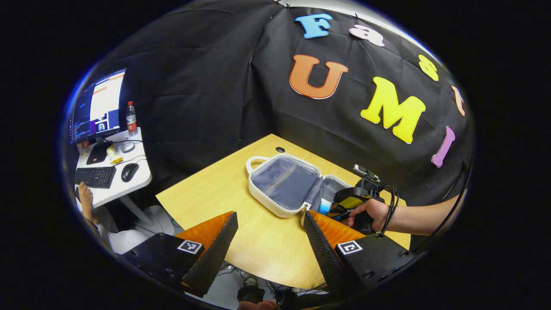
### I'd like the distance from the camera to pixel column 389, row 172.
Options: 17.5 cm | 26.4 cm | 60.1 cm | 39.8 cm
60.1 cm

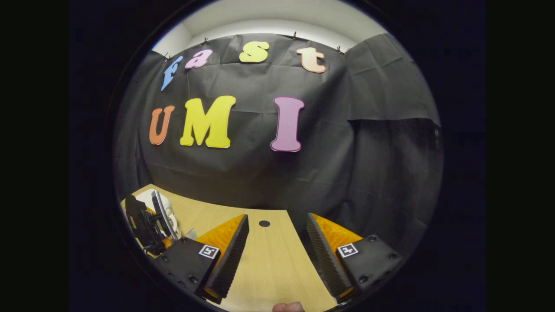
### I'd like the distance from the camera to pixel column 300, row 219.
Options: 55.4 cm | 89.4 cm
89.4 cm

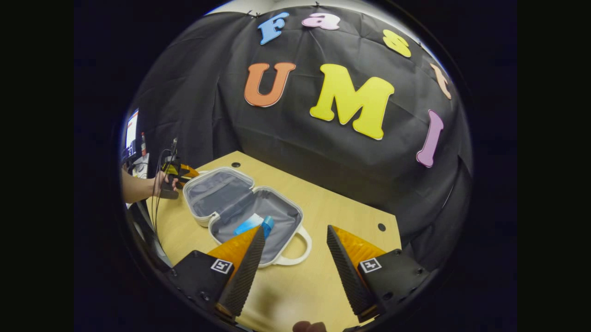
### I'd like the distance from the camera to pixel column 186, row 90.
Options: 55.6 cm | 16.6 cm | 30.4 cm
55.6 cm

